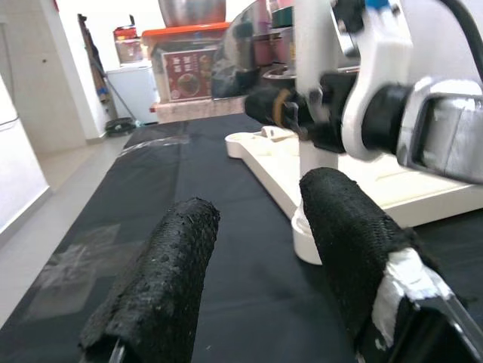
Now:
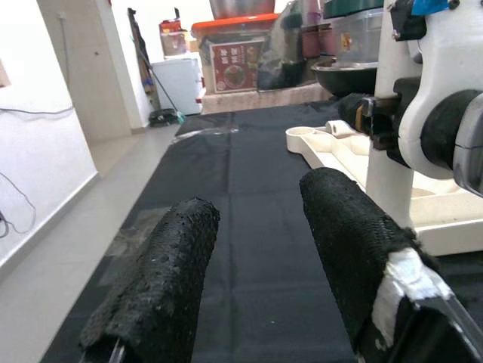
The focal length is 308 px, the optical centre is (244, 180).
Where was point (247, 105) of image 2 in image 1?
[203, 113]
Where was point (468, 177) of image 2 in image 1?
moved
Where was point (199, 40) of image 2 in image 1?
[151, 48]
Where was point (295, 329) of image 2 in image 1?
[230, 350]
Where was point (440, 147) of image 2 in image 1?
moved
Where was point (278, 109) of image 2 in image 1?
[231, 117]
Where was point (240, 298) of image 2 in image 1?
hidden
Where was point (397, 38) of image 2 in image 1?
moved
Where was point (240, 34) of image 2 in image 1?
[192, 42]
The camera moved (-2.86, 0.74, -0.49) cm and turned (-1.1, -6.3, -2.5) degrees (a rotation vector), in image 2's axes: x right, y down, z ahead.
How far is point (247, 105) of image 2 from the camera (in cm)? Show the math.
Match in image 1: (203, 113)
Lens distortion: small
With the camera's turn undone = (203, 113) rotated by (1.1, 6.3, 2.5) degrees = (240, 106)
Shift in x = 240 - 247 = -7 px, too small to triangulate
Estimated depth ≈ 115.3 cm
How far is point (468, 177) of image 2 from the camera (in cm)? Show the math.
Match in image 1: it moved, so can't triangulate
Estimated depth ≈ 14.6 cm
